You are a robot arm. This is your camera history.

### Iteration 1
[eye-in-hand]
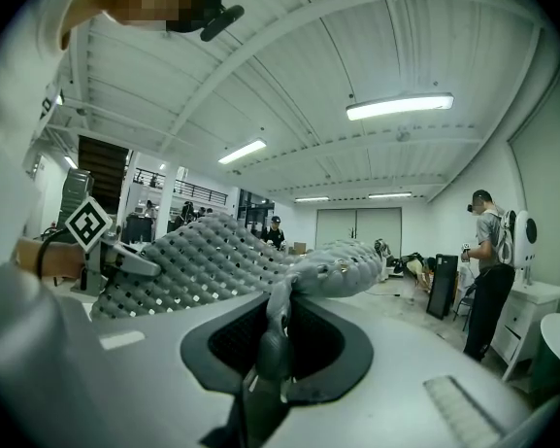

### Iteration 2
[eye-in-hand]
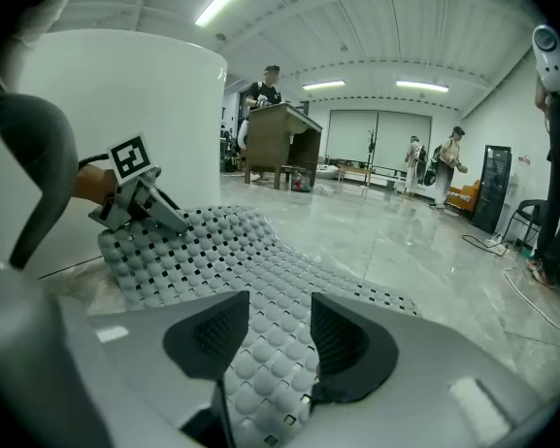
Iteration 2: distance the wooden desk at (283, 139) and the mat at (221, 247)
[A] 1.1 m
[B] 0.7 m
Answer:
[A]
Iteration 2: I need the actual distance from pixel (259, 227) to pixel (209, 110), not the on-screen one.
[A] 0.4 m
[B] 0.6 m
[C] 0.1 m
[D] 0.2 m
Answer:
[A]
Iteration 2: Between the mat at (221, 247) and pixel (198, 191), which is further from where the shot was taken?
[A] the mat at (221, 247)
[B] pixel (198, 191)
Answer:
[B]
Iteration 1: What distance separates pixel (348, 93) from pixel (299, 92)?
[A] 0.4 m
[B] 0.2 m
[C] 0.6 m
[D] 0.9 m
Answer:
[C]
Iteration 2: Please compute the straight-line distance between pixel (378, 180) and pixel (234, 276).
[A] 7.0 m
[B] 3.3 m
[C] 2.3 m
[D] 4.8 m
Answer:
[D]
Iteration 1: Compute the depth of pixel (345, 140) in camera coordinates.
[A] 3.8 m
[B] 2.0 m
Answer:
[B]
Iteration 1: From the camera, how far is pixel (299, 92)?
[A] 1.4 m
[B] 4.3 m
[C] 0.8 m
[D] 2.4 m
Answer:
[A]
